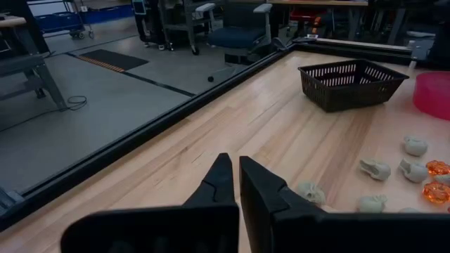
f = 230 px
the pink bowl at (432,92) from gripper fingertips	42.8 centimetres
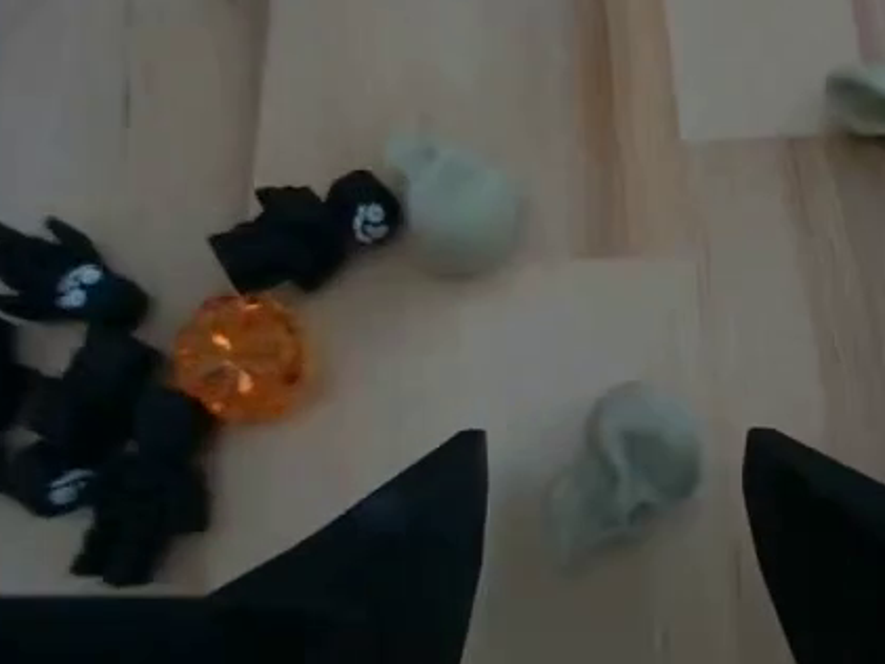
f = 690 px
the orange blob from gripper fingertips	6.9 centimetres
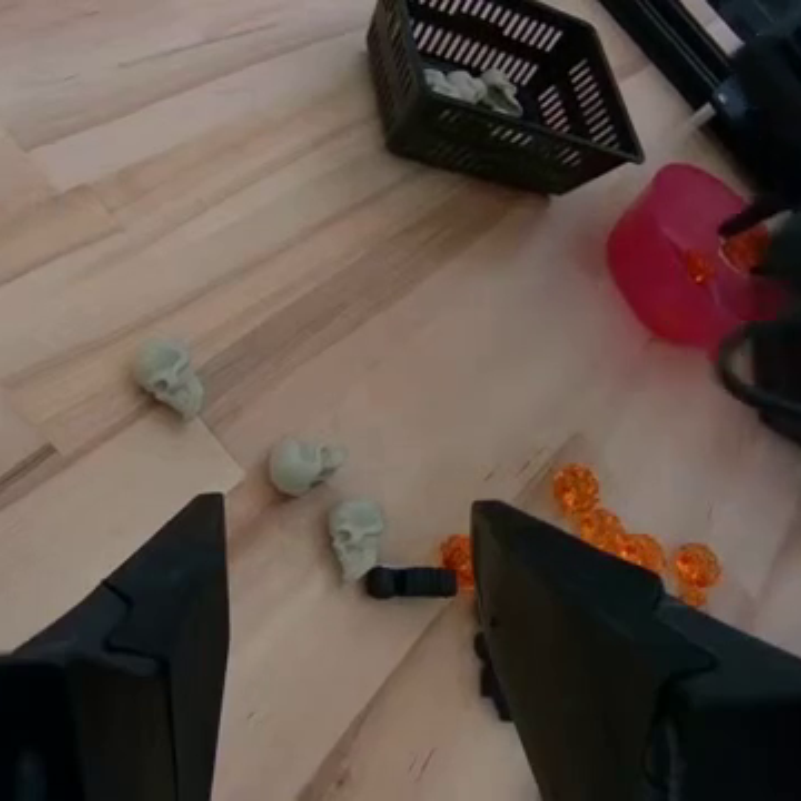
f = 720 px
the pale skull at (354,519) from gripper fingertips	16.9 centimetres
